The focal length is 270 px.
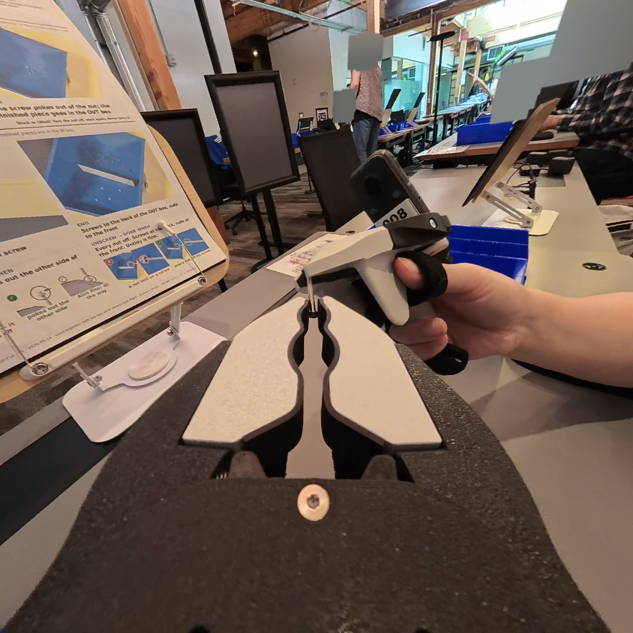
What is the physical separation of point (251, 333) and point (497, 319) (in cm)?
19.4

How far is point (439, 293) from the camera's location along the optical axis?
167 mm

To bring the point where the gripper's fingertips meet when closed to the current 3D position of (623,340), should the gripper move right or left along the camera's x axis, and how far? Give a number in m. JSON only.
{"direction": "right", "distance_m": 0.276}

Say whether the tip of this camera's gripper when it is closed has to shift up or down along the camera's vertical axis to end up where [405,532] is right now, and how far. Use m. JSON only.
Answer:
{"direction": "down", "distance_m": 0.045}

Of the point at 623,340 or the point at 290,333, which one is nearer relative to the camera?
the point at 290,333

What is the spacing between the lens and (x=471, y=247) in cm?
51.6

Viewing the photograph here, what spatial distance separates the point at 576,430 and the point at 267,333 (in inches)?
14.33

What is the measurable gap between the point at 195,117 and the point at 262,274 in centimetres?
67.7

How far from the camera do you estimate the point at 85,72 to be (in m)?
0.319

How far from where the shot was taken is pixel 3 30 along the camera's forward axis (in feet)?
0.927

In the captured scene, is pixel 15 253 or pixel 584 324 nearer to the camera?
pixel 584 324

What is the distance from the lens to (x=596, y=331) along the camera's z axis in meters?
0.236

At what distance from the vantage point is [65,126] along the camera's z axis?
29.6 centimetres

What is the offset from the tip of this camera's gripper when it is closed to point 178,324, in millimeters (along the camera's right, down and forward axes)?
(-245, 23, 328)

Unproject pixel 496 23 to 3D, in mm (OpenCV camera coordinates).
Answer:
(3183, -5184, 4700)

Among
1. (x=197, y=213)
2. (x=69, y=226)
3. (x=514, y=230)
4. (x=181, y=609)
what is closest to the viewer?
(x=181, y=609)

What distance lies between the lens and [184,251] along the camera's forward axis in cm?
37.6

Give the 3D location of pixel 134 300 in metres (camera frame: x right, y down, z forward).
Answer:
(-0.224, -0.020, 0.327)

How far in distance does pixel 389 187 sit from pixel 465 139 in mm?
1956

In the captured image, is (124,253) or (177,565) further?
(124,253)

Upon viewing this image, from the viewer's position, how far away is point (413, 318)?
197 mm

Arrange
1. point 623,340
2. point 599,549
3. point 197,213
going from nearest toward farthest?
point 599,549 < point 623,340 < point 197,213

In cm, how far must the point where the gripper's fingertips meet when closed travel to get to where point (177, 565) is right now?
11.5

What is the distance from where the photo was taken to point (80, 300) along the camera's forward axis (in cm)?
29.5

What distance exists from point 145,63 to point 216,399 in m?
3.287

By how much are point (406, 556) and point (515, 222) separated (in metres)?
1.006

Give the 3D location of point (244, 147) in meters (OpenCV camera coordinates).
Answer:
(-0.227, -0.530, 0.833)
